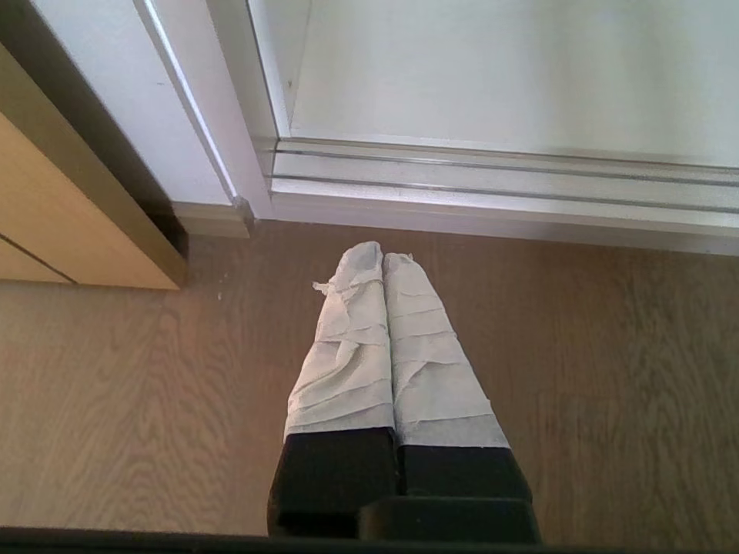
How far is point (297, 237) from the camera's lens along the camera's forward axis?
0.719 meters

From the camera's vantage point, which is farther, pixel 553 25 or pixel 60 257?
pixel 553 25

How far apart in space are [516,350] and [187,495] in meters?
0.459

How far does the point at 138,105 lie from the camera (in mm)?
468

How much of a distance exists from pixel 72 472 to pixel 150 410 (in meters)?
0.120

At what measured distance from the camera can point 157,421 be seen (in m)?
0.622

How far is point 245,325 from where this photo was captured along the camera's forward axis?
669 millimetres

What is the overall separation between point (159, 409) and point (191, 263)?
0.204 m

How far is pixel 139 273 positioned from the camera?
0.607 metres

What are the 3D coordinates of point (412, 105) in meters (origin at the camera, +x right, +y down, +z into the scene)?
(0.061, -0.244, 0.719)

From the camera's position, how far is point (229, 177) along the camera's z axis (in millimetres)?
611

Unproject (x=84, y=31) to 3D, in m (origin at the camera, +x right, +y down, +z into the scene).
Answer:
(-0.228, -0.197, 0.384)

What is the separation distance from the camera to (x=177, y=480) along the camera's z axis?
59.9cm

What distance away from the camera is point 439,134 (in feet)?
2.313

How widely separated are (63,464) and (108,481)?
6.5cm

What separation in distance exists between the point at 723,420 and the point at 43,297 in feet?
3.022

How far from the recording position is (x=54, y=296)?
67.5 cm

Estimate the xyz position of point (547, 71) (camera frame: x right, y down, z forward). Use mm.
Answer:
(255, -297, 743)

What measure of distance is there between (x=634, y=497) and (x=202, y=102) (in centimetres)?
66.7

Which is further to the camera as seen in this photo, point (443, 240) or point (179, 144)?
point (443, 240)
